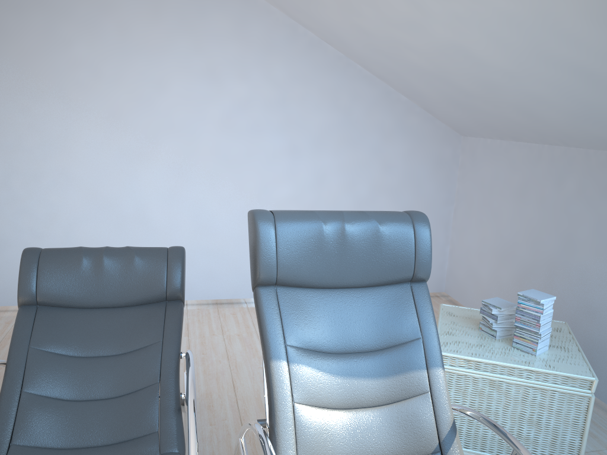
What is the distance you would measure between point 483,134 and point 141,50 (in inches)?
108

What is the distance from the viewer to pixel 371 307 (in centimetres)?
207

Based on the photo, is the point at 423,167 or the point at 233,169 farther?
the point at 423,167

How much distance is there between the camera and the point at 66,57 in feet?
12.5

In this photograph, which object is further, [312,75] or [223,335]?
[312,75]

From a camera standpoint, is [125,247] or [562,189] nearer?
[125,247]

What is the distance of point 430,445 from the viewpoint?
186 cm

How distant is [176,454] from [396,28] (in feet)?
8.31

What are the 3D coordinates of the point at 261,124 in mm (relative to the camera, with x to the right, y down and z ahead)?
(-342, -835, 4245)

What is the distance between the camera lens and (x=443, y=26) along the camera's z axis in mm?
2714

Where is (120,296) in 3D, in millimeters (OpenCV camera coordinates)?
(-850, 320, 2436)

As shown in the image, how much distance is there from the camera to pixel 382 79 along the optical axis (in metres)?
4.35

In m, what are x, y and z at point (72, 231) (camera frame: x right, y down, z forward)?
(-1.80, 0.03, 4.09)

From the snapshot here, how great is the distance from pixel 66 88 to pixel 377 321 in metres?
3.06

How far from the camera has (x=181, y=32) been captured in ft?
13.0

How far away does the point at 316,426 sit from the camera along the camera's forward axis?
5.92 feet

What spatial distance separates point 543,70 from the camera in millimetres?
2552

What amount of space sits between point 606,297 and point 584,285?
180 mm

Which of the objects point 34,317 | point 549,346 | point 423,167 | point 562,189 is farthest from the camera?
point 423,167

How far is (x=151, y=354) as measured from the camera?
224cm

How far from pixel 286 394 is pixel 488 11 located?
5.98 ft

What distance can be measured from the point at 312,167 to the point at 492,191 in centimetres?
147

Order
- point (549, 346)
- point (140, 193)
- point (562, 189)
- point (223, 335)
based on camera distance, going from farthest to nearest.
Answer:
point (140, 193) > point (223, 335) > point (562, 189) > point (549, 346)
